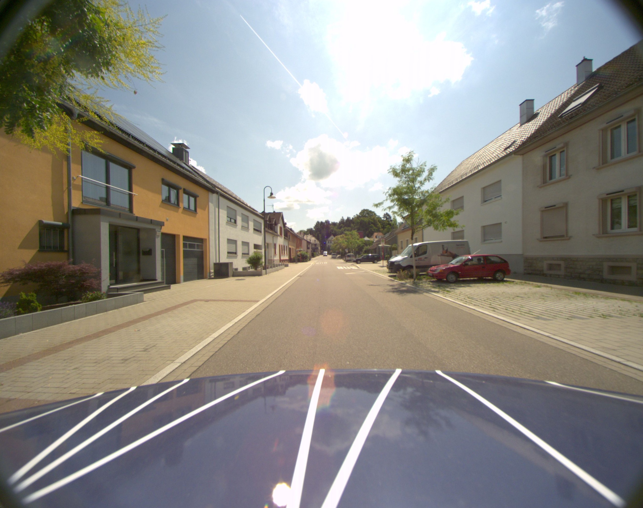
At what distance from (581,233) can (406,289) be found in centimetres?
818

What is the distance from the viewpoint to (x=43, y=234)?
7051 millimetres

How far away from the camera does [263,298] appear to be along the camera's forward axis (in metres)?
8.90

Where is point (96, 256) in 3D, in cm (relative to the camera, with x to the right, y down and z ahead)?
(-767, 1, 766)

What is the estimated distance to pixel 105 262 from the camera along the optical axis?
7898 mm

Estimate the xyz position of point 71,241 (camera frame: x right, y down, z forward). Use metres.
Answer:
(-8.54, -0.51, 7.67)

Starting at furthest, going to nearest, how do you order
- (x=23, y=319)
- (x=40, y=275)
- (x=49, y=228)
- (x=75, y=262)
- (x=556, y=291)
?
(x=556, y=291) → (x=75, y=262) → (x=49, y=228) → (x=40, y=275) → (x=23, y=319)

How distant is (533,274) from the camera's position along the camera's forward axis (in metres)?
12.6

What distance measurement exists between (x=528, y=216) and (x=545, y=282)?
408cm

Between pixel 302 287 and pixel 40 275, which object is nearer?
pixel 40 275

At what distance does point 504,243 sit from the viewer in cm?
1472

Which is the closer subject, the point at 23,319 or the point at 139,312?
the point at 23,319

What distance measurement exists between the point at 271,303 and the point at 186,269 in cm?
931

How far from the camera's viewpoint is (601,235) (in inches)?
374

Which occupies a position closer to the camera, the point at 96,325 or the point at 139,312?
the point at 96,325

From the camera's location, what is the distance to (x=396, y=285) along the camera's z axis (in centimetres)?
1232

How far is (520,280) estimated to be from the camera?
12198 mm

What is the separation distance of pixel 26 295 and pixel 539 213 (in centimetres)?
2152

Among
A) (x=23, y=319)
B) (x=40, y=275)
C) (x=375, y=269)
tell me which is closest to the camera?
(x=23, y=319)

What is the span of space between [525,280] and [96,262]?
1902 cm

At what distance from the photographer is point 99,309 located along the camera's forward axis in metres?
5.89

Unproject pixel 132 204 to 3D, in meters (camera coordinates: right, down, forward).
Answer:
(-8.59, -2.34, 10.20)

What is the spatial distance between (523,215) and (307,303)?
14027 mm
